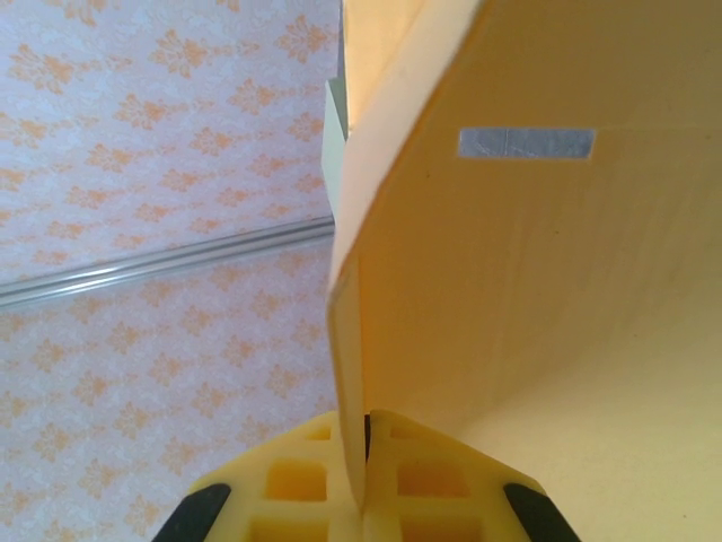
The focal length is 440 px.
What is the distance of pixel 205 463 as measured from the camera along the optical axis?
2.313 feet

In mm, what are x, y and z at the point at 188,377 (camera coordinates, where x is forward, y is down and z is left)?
(750, 188, 301)

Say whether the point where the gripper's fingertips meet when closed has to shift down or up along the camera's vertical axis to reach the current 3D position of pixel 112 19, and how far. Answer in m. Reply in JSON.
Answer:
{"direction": "up", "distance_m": 0.253}

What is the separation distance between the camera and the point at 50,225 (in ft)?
2.075

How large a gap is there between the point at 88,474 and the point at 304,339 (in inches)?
15.47

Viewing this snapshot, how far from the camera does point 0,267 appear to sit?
0.695 meters

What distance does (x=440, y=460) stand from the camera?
0.070m

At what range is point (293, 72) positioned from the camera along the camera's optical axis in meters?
0.493

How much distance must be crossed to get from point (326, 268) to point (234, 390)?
273 millimetres

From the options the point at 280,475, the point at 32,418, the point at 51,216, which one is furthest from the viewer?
the point at 32,418

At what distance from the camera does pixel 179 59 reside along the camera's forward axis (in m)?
0.438

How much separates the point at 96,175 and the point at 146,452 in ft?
1.435

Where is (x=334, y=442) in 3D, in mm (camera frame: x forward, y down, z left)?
(77, 30, 5)

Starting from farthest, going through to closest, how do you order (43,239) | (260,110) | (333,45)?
1. (43,239)
2. (260,110)
3. (333,45)

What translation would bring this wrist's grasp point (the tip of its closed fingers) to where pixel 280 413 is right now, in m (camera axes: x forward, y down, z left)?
(0.650, 0.212, 0.144)

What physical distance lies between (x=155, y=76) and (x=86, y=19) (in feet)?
0.255

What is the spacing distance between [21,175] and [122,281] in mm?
294

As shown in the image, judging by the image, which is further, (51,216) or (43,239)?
(43,239)

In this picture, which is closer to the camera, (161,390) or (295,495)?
(295,495)

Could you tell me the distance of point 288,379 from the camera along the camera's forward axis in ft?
2.511

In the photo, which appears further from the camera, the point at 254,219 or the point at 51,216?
the point at 254,219

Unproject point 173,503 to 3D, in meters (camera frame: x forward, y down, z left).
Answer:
(0.680, 0.366, 0.299)

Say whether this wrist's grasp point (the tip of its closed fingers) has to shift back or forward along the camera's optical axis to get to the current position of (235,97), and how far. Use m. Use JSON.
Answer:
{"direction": "forward", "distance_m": 0.412}

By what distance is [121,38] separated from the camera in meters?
0.401

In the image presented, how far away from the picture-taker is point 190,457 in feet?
2.315

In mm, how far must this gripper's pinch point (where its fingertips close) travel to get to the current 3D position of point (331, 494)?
32

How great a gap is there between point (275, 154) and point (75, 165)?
0.248 metres
